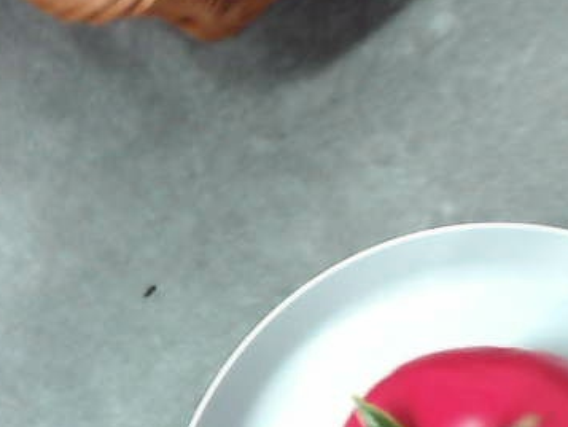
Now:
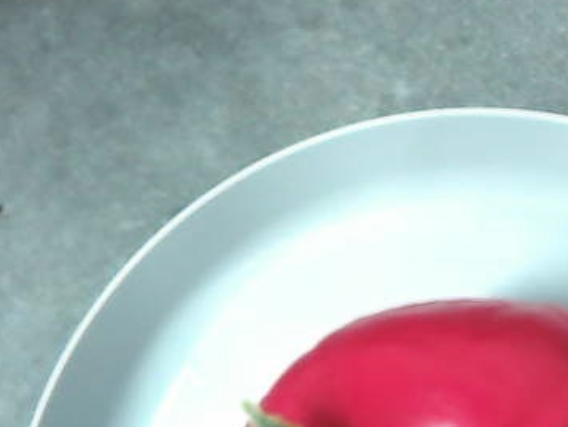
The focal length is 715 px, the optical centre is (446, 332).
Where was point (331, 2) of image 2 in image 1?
[399, 148]
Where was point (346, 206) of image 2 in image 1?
[407, 288]
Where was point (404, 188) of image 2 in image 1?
[449, 276]
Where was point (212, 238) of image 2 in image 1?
[314, 309]
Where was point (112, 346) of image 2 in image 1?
[240, 384]
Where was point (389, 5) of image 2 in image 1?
[439, 150]
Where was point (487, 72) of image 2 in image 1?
[508, 197]
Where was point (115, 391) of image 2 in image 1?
[239, 417]
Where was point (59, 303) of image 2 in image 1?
[195, 356]
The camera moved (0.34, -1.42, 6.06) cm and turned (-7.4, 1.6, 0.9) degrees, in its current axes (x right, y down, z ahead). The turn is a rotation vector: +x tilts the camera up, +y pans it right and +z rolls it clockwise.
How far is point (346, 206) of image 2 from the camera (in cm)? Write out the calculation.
Same point in image 1: (407, 288)
Lens distortion: small
With the camera's turn undone = (407, 288) rotated by (7.4, -1.6, -0.9) degrees = (385, 195)
Shift in x = 385 − 346 = 39 px
Pixels from centre = 385 − 446 = -61 px
Depth = (focal length × move right − pixels from centre × move ahead) / shift = (715 × 0.34 − (-61) × 6.06) / 39 = (243.1 − (-369.66)) / 39 = 612.76 / 39 = 15.7 cm
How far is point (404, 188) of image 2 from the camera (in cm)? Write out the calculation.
Same point in image 1: (449, 276)
Lens distortion: small
With the camera's turn undone = (449, 276) rotated by (7.4, -1.6, -0.9) degrees = (427, 182)
Shift in x = 427 − 404 = 23 px
Pixels from centre = 427 − 446 = -19 px
Depth = (focal length × move right − pixels from centre × move ahead) / shift = (715 × 0.34 − (-19) × 6.06) / 23 = (243.1 − (-115.14)) / 23 = 358.24 / 23 = 15.6 cm
